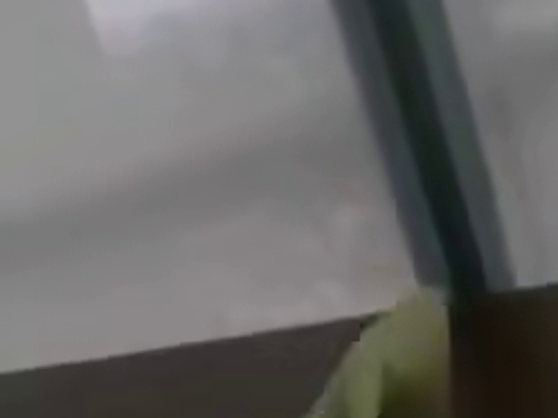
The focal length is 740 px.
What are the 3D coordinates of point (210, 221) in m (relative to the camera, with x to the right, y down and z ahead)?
(-0.073, 0.015, 0.816)

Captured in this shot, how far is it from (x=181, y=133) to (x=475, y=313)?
0.369 meters

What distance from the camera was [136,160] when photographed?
2.697 ft

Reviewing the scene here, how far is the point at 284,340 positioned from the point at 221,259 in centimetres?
17.1

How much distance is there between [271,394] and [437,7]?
378mm

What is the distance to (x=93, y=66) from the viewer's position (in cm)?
80.1

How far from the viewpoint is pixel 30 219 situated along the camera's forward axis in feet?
2.907

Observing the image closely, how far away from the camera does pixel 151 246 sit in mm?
846

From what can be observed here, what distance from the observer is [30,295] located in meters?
0.919

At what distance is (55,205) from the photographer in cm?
87.1

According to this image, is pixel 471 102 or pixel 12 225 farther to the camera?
pixel 12 225

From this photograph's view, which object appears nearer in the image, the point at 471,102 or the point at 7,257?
the point at 471,102

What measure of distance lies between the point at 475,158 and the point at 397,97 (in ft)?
0.314

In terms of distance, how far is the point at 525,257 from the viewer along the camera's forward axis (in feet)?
2.357

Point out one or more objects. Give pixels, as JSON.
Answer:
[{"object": "green fabric", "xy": [381, 365]}]

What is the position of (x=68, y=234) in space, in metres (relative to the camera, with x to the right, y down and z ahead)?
(-0.242, 0.032, 0.878)

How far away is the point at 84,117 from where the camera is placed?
0.825 metres
